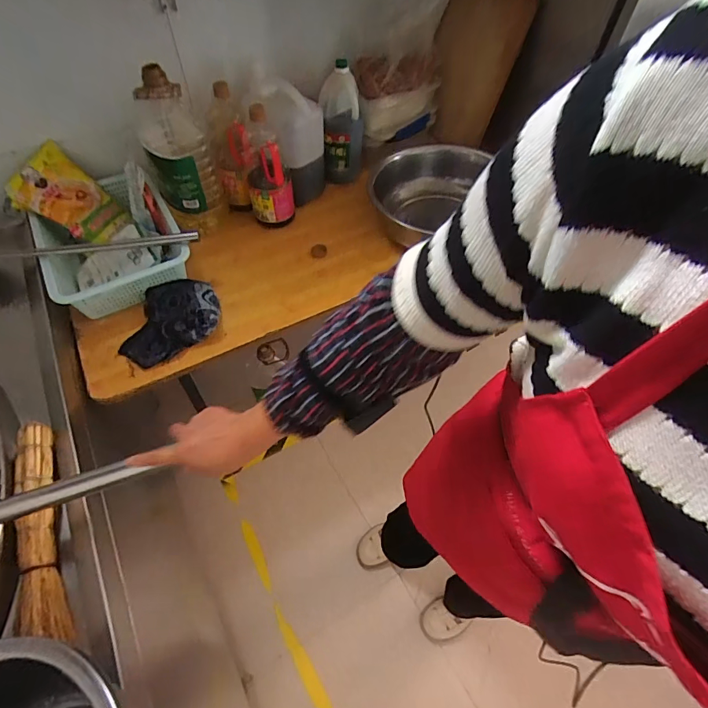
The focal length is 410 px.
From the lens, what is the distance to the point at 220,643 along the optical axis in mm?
1119

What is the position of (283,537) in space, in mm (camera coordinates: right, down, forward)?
(-225, 581, 1309)

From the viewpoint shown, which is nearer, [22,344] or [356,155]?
[22,344]

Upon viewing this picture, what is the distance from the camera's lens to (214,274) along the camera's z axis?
0.964 metres

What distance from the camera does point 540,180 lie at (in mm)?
205

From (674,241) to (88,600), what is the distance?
0.773 m

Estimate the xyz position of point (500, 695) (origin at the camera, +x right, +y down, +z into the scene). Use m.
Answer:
(0.393, 0.915, 1.104)

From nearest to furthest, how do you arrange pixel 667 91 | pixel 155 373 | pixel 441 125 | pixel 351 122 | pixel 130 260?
pixel 667 91 → pixel 155 373 → pixel 130 260 → pixel 351 122 → pixel 441 125

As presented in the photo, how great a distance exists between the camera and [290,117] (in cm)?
94.4

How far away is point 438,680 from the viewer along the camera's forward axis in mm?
1138

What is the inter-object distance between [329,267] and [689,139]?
2.905 ft

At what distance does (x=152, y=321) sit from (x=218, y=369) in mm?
526

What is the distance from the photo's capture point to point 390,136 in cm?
118.2

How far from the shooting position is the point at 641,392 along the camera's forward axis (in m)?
0.191

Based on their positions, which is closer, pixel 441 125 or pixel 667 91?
pixel 667 91

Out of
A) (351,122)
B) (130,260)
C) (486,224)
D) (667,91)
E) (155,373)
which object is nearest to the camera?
(667,91)

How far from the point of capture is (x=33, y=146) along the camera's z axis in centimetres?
97.2

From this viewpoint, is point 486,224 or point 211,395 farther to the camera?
point 211,395

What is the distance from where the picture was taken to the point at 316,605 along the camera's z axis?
1.228 metres

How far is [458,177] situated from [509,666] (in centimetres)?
133.2

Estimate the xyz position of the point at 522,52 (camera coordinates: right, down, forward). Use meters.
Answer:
(0.478, -0.857, 1.174)

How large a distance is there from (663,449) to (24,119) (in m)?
1.276

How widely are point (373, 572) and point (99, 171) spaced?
136.5cm
